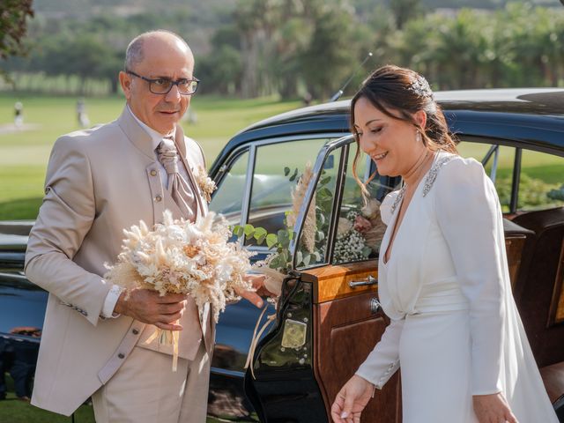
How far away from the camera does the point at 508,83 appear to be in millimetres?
65688

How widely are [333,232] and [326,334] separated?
0.40 metres

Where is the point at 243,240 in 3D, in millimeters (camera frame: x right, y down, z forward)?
(-183, 137, 3652)

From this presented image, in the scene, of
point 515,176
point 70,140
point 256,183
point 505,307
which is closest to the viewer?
point 505,307

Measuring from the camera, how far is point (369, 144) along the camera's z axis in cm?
239

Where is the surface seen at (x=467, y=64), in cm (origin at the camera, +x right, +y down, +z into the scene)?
(1632, -1291, 6725)

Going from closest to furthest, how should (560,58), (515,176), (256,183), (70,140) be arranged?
1. (70,140)
2. (256,183)
3. (515,176)
4. (560,58)

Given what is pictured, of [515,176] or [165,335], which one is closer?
[165,335]

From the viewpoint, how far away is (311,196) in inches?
113

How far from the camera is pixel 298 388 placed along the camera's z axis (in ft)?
9.62

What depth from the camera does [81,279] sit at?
2.61m

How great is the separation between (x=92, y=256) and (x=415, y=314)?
1.18 meters

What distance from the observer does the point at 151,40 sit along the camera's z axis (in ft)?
9.05

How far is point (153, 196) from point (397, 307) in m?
0.99

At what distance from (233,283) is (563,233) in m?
1.95

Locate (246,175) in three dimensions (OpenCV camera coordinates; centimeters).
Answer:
(-18, -18, 392)

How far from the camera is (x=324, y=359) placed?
2.85 meters

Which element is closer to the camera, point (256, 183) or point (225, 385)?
point (225, 385)

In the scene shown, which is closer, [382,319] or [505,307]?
[505,307]

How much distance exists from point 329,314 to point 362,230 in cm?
50

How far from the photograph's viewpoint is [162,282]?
249 centimetres

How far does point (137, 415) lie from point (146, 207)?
0.75 meters

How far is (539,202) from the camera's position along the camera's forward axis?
10.1 m
